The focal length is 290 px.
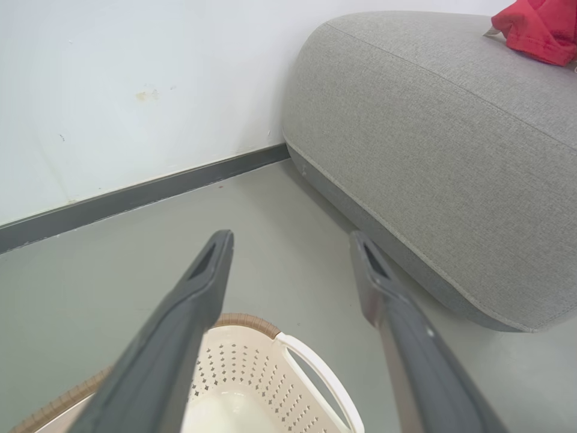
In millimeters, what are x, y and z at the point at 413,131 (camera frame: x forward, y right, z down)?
(377, 160, -109)

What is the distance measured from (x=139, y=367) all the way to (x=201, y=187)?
59.0 cm

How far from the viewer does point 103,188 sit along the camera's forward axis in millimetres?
496

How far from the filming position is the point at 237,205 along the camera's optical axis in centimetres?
60.0

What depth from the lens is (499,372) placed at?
432 mm

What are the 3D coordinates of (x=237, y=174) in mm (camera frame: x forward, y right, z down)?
(667, -115, -95)

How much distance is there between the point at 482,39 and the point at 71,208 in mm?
682

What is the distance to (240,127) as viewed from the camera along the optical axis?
59.7 centimetres

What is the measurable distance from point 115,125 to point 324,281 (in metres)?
0.42

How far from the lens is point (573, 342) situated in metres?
0.48

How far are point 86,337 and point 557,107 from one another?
641mm

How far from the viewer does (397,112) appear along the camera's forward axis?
38.8 centimetres

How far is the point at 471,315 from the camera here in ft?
1.33

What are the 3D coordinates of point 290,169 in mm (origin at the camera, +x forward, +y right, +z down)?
(708, 4, -112)

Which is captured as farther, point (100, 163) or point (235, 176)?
point (235, 176)

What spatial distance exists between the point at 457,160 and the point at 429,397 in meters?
0.35

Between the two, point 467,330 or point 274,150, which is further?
point 274,150

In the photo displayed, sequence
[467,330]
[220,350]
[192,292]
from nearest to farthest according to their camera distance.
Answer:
[192,292]
[220,350]
[467,330]

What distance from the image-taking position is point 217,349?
0.30 metres

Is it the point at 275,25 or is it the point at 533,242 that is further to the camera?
the point at 275,25

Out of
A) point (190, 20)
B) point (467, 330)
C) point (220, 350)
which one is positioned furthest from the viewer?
point (467, 330)

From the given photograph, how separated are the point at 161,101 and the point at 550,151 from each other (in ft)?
1.69

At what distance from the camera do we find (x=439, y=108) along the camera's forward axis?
35.3 cm
